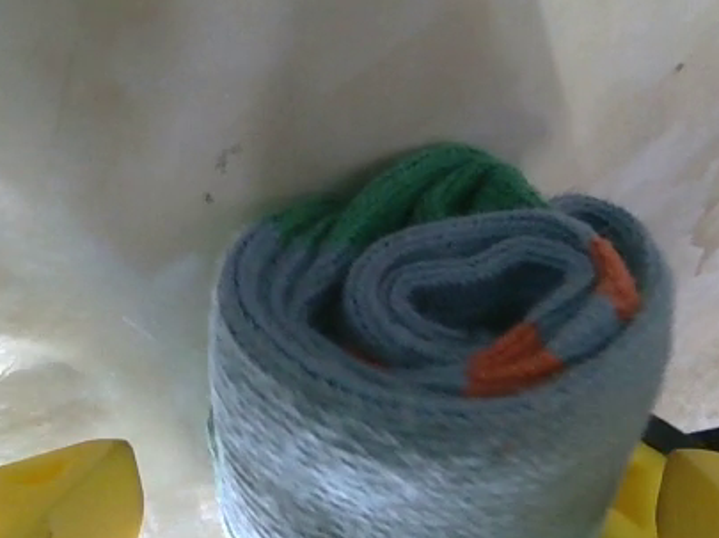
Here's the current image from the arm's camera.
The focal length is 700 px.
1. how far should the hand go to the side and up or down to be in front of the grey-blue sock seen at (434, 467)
0.3 cm to the right, 1.8 cm up
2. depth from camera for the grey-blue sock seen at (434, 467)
7.3 cm
